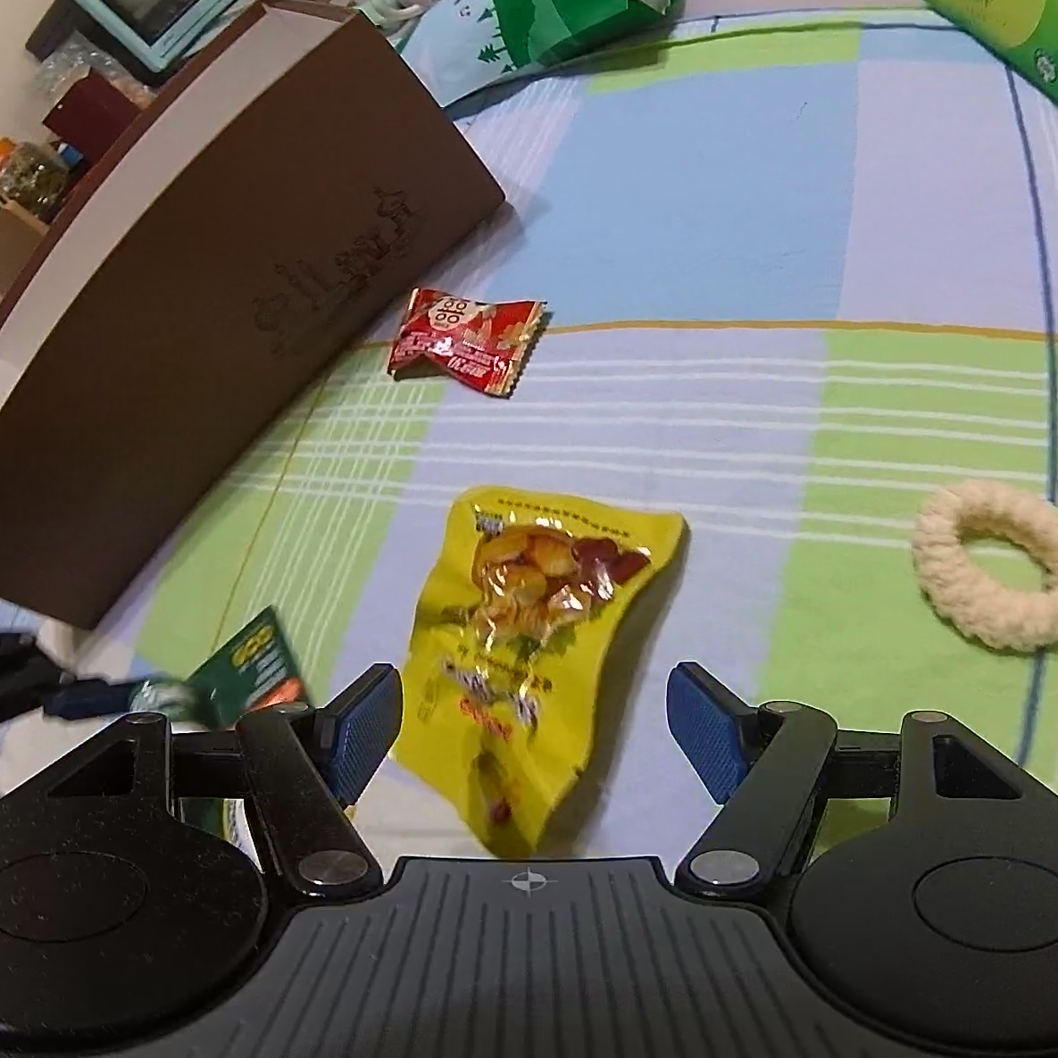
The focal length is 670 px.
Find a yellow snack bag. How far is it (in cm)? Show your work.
Position in the image: (531, 584)
Edges: (450, 800), (575, 498)
Size in the image = sqrt((575 - 450)^2 + (800 - 498)^2) = 327 px
Real size: about 9.9 cm
Distance from the camera = focal length * real size / size in the image = 670 * 9.9 / 327 = 20.3 cm
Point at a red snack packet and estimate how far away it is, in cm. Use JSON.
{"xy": [477, 342], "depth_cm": 24.9}
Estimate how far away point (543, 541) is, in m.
0.196
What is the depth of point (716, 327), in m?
0.215
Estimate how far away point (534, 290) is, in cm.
26.1
